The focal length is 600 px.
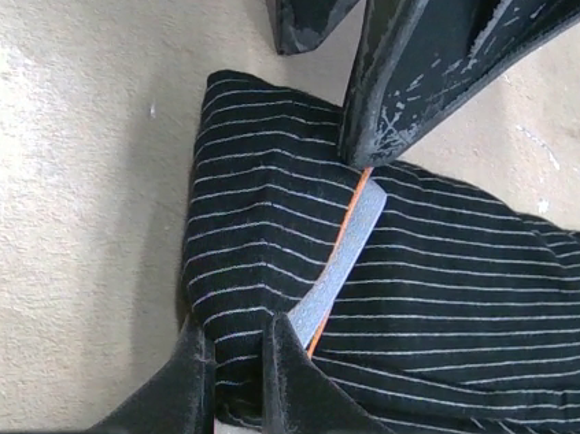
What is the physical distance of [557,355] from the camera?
0.227 m

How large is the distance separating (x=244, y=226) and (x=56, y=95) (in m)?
0.057

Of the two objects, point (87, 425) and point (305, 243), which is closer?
point (87, 425)

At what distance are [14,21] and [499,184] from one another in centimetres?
17.8

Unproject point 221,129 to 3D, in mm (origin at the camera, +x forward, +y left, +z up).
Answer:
(159, 19, 23)

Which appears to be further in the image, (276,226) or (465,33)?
(276,226)

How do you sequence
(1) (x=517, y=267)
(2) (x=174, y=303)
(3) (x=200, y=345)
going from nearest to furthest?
(3) (x=200, y=345) → (2) (x=174, y=303) → (1) (x=517, y=267)

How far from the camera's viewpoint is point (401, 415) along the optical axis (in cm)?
18.0

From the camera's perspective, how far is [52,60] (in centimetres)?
14.8

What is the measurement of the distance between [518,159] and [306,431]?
0.651 ft

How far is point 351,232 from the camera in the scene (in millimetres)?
172

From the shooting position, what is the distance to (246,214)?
153 millimetres

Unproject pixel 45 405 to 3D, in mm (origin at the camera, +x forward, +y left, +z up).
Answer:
(134, 58, -45)

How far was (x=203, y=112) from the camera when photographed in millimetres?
161

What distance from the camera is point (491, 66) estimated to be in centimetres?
13.6

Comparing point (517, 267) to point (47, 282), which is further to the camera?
point (517, 267)

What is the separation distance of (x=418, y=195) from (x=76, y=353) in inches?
4.71

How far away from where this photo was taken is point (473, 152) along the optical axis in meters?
0.231

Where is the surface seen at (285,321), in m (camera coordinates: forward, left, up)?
(0.137, 0.001, -0.024)

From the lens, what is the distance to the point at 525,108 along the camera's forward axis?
0.253 m

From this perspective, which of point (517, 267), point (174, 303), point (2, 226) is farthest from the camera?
point (517, 267)

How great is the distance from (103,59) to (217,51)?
0.034 m

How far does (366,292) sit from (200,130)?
0.225ft
